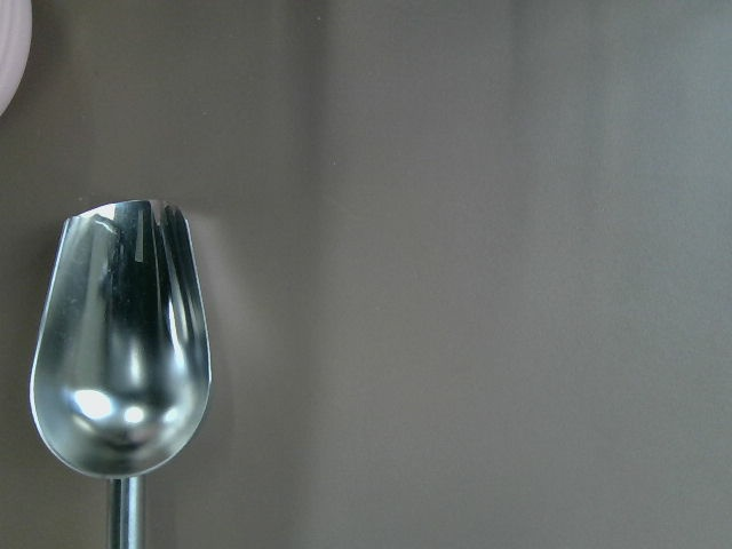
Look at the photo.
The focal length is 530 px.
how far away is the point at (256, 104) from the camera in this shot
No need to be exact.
296mm.

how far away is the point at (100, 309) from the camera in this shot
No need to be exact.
286mm.

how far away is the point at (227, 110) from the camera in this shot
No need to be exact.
297mm.

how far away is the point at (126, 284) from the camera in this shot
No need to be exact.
288mm.

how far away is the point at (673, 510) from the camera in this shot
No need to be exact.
297mm.

